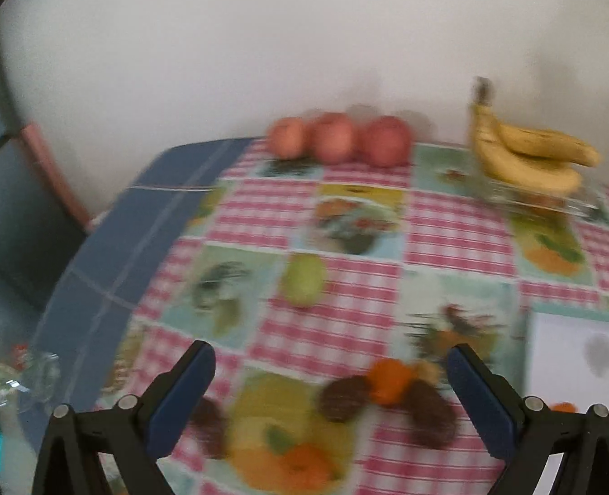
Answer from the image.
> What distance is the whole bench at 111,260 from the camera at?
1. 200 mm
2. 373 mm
2
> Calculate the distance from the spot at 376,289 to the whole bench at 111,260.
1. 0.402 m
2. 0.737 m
1
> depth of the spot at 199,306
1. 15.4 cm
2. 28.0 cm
2
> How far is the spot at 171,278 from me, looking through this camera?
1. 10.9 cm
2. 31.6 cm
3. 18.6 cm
2
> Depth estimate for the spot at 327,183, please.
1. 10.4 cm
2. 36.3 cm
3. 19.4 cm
2
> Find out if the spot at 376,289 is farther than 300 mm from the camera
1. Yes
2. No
2
